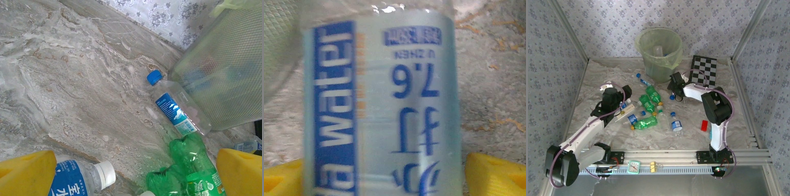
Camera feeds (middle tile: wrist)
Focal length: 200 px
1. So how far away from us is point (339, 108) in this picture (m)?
0.061 meters
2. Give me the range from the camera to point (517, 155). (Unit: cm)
9.6 centimeters
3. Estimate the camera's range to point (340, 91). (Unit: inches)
2.4 inches
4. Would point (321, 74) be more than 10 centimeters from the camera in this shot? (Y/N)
N
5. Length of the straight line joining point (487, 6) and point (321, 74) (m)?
0.089 meters
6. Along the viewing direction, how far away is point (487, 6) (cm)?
10.0 centimeters
